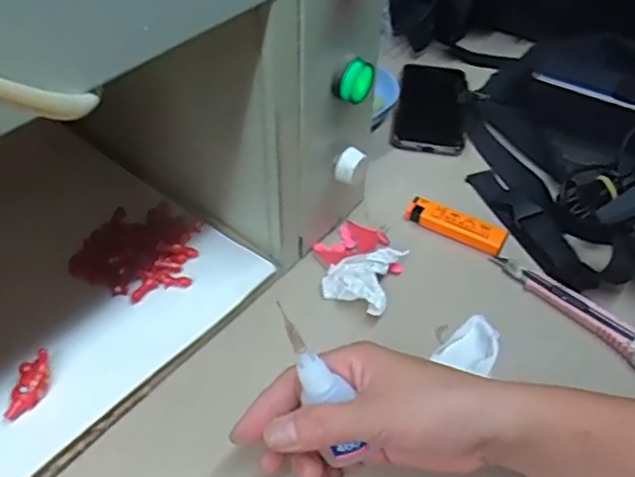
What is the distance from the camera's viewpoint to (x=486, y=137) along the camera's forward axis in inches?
22.77

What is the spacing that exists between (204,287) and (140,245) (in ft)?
0.192

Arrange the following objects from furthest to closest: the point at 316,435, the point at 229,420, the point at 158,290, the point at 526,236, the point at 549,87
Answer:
the point at 549,87 → the point at 526,236 → the point at 158,290 → the point at 229,420 → the point at 316,435

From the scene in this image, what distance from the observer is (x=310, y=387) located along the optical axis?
12.67 inches

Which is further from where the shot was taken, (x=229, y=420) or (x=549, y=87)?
(x=549, y=87)

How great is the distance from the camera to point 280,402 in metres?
0.332

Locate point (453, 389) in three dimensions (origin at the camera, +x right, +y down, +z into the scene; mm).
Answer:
(70, 78, 316)

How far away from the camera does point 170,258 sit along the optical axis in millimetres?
440

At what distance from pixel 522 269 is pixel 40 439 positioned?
0.346 m

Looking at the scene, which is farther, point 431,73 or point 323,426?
point 431,73

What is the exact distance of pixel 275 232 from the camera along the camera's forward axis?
0.435 meters

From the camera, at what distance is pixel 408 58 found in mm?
682

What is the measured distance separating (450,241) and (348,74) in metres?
0.174

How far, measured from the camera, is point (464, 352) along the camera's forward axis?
0.409 metres

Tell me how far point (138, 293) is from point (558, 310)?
301mm

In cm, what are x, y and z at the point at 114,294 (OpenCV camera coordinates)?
(-14.1, 3.9, 42.5)

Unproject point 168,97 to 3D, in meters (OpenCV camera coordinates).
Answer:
(-0.107, -0.101, 0.439)

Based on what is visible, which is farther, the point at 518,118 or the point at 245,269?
the point at 518,118

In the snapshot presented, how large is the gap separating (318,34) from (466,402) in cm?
23.6

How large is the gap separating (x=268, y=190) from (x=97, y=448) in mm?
191

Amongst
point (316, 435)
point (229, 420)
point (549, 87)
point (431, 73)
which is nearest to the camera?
point (316, 435)

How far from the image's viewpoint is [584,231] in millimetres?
478

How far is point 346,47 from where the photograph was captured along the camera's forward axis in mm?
387
